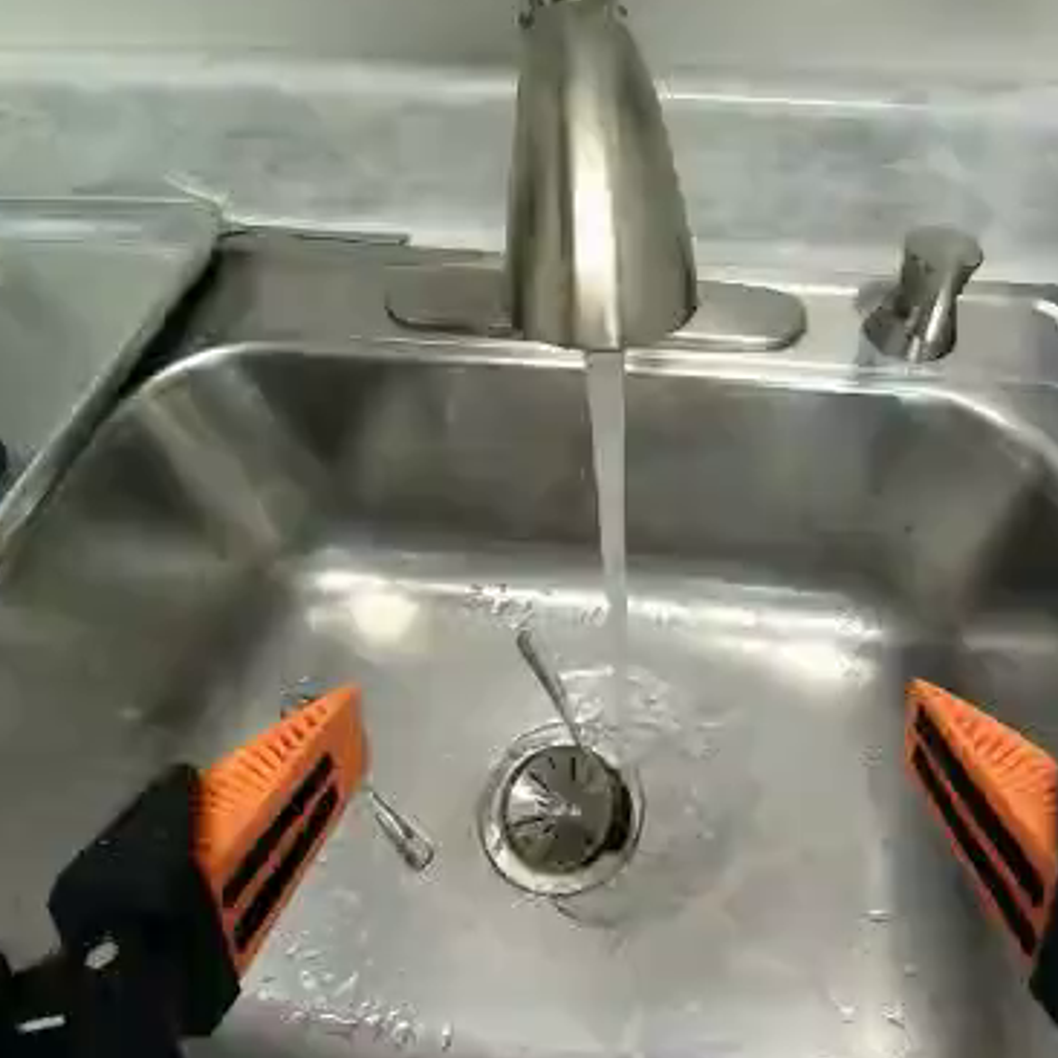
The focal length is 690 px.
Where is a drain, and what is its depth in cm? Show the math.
Position in the image: (562, 810)
Endpoints: (497, 771), (616, 868)
Size in the image = sqrt((616 - 497)^2 + (868 - 771)^2) = 154 px
Real size: about 10.6 cm
Depth = focal length * real size / size in the image = 690 * 10.6 / 154 = 47.5 cm
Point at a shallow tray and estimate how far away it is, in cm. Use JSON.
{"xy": [30, 304], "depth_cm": 44.5}
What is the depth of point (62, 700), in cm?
36.0
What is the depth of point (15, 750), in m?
0.336
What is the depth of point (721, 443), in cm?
43.0
